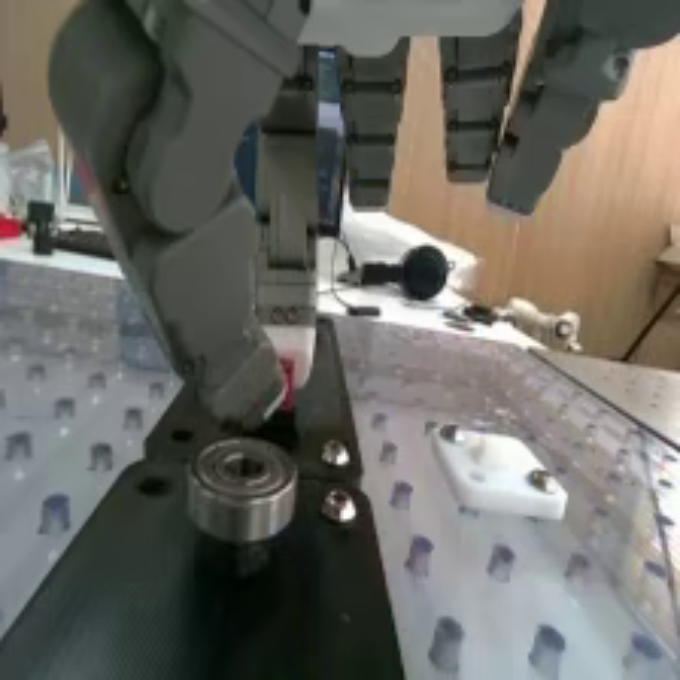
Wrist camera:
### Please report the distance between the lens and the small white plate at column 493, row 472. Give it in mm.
~152 millimeters

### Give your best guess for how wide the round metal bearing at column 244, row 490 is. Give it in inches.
~0.9 inches

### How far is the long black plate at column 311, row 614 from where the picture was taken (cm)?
~8.2 centimeters

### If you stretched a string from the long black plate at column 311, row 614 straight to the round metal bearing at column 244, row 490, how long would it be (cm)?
~2.3 centimeters

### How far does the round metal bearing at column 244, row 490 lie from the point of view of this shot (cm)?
~8.7 centimeters

